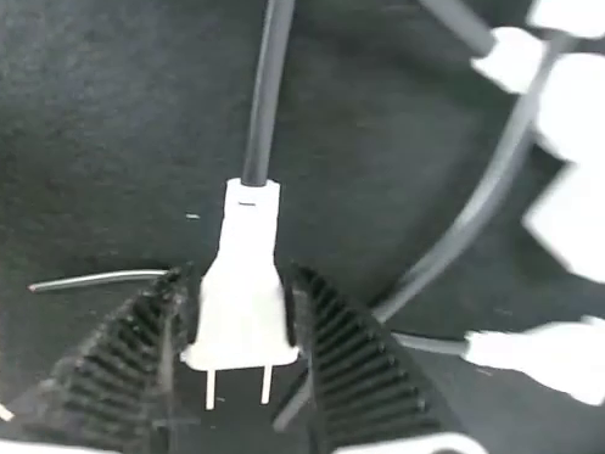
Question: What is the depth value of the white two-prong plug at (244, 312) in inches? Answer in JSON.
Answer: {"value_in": 5.0}

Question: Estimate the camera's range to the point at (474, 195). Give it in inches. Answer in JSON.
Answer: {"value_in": 6.0}

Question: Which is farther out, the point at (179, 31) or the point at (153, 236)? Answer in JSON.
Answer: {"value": "point at (153, 236)"}

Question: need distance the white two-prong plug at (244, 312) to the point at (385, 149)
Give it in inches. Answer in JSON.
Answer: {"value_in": 2.2}

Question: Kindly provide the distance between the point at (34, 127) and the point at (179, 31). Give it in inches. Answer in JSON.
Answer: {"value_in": 1.9}

